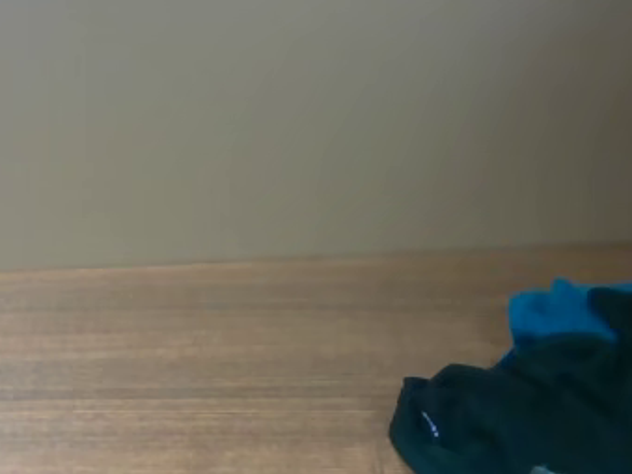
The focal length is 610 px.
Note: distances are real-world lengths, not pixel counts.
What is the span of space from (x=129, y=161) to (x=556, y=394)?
16.22 inches

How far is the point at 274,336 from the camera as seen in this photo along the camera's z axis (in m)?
0.488

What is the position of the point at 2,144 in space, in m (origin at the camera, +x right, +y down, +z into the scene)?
(-0.300, -0.089, 0.554)

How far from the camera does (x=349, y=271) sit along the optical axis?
0.598 metres

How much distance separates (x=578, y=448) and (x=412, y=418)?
3.58 inches

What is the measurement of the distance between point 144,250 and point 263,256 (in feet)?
0.405

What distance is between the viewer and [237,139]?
22.32 inches

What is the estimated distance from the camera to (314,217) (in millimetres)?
606

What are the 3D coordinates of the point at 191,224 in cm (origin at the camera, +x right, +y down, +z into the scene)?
(-12.7, -1.2, 60.2)

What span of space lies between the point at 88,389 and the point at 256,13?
13.20 inches

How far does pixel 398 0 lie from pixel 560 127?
191 millimetres

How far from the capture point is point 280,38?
20.89 inches

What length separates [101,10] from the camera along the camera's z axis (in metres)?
0.510

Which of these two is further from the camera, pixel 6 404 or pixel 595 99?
pixel 595 99

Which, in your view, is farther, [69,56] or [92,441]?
[69,56]

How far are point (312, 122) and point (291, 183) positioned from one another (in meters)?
0.062

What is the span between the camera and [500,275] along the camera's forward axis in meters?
0.584

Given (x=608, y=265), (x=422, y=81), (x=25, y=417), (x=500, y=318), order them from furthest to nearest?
(x=608, y=265)
(x=422, y=81)
(x=500, y=318)
(x=25, y=417)

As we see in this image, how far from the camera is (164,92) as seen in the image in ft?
1.786

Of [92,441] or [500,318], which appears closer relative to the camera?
[92,441]

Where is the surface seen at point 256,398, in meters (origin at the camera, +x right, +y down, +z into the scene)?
(-0.042, 0.112, 0.411)

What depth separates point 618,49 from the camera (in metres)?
0.555

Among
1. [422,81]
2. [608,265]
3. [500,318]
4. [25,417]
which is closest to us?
[25,417]
